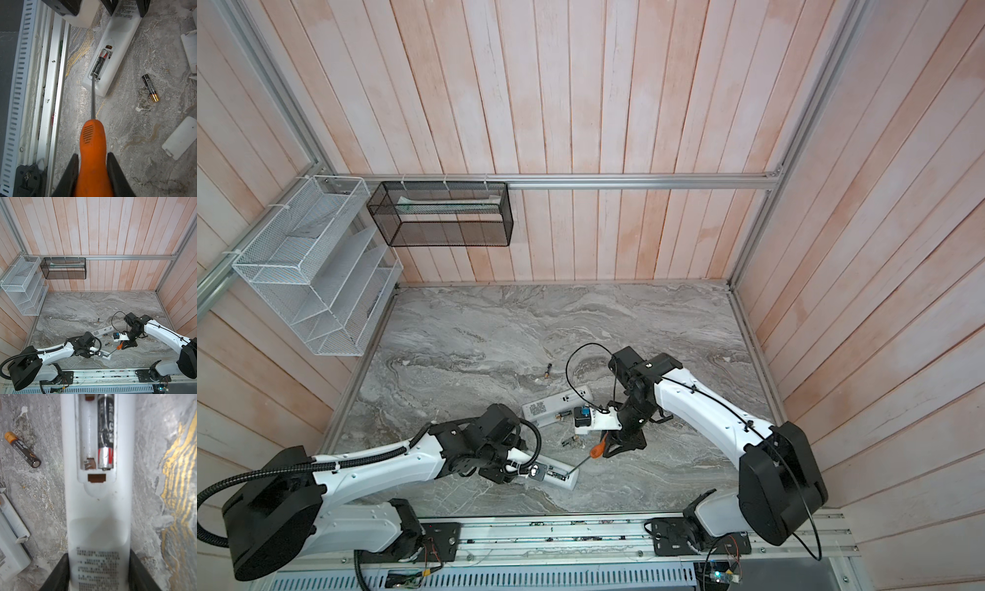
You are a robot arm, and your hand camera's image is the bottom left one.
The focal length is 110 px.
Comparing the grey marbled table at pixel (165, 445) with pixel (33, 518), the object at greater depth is pixel (33, 518).
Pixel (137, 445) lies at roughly 8.3 cm from the camera.
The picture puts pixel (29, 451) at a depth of 10.9 cm.
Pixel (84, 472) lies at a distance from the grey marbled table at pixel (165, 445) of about 5.8 cm.
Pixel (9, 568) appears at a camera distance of 12.1 cm.
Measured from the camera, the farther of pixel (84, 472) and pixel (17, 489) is pixel (17, 489).
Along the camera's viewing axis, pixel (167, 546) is 8.4 cm out.
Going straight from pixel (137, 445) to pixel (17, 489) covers 13.4 cm.
